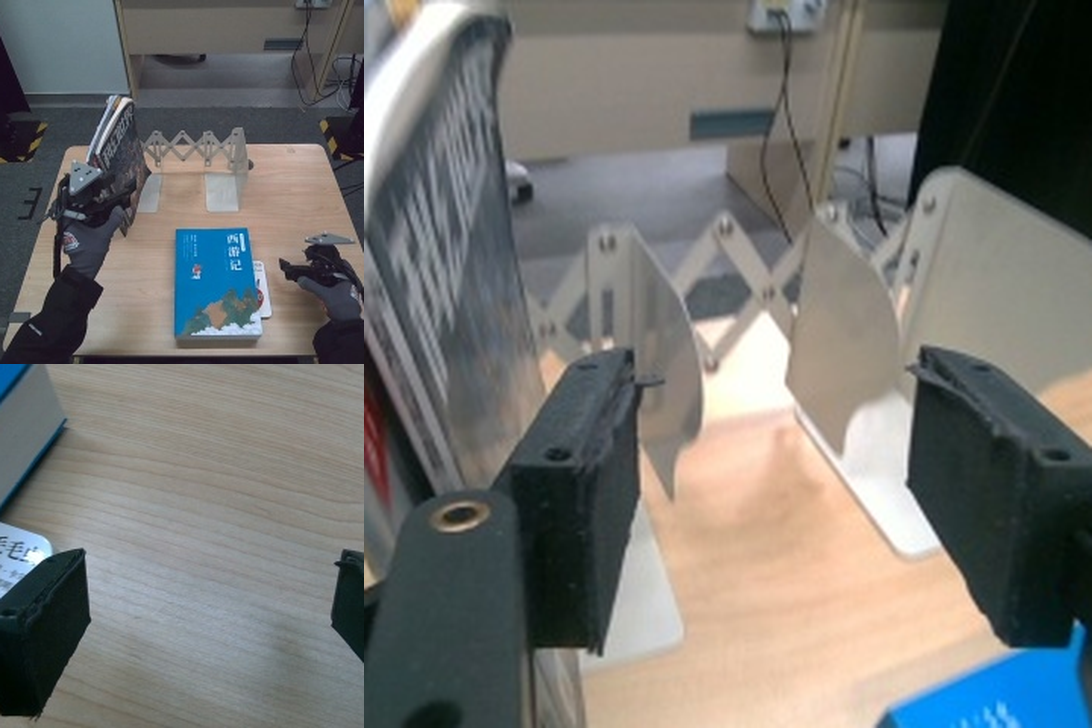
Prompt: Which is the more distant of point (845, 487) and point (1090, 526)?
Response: point (845, 487)

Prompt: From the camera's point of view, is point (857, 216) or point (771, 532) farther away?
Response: point (857, 216)

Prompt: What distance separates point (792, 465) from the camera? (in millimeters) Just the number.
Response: 433

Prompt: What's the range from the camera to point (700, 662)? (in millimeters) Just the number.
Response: 327

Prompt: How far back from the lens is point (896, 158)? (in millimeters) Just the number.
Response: 2144

